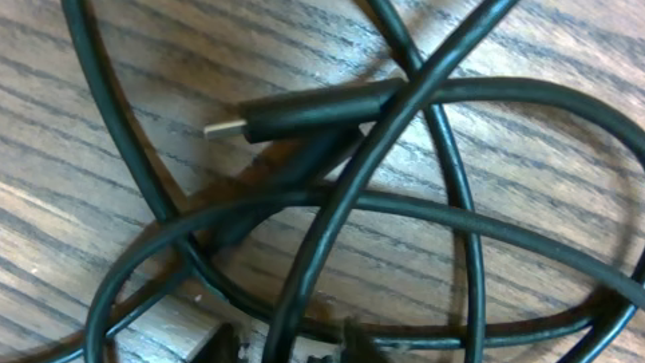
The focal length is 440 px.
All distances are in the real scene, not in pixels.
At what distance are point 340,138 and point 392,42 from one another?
2.5cm

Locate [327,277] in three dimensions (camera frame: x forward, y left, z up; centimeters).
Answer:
(10.4, -0.1, -2.3)

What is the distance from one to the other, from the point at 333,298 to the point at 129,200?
5.3 cm

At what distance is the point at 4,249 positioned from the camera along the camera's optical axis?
92mm

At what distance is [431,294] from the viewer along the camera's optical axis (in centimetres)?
10.9

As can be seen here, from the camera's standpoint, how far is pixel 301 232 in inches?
4.01

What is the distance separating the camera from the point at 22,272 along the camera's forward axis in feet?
0.31

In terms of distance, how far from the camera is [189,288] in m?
0.10

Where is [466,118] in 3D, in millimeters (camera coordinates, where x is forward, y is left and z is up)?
(105, -34, 15)

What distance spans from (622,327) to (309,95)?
9.7 cm

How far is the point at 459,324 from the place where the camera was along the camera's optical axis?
0.11 m

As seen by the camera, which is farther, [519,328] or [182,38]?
[519,328]

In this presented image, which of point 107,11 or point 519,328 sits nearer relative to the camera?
point 107,11

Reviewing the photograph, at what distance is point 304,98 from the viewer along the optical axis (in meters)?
0.09

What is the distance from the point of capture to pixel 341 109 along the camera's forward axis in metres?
0.09

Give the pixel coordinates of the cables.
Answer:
(454,220)

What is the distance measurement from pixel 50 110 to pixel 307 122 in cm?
5.6
